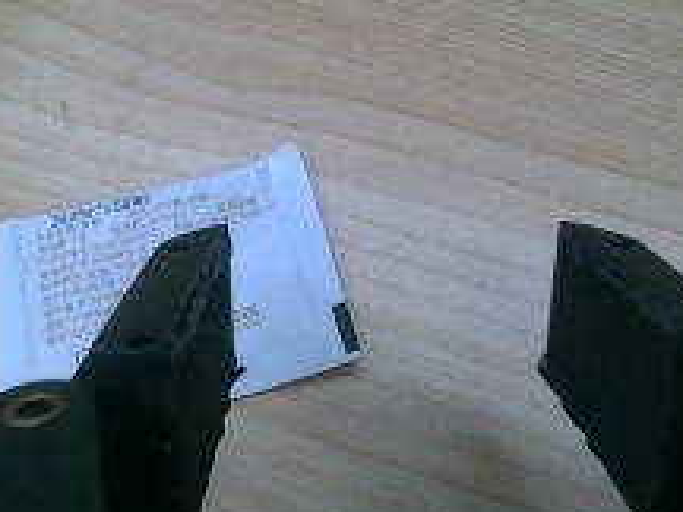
Q1. For this image, determine the depth of the surface at (61,216). Give it in centimetres. Round it. Digits only.
A1. 15

Q2. Is the surface at (444,447) nearer to the point the photo was taken from than the surface at (330,229)? Write 1 for yes and 0 for no.
A2. 1

Q3. Would you say the surface at (1,459) lies more than 3 cm from where the camera is? Write 1 for yes and 0 for no.
A3. 1

Q4. Please report the distance between the lens and the surface at (441,1). Give it in centimetres. Round it. Digits only.
A4. 17

Q5. What's the distance from my viewpoint to the surface at (529,137), in centimetres? Round it. Digits only.
A5. 15

Q6. The surface at (131,150) — depth, in centimetres? Round it. Digits only.
A6. 16

Q7. Using depth, how far is the surface at (444,447) from the surface at (131,150), in centimetres? Round it. Digits only.
A7. 9

Q8. Between the surface at (61,216) and the surface at (330,229), how far is it, in centimetres? Round it. Digits only.
A8. 6

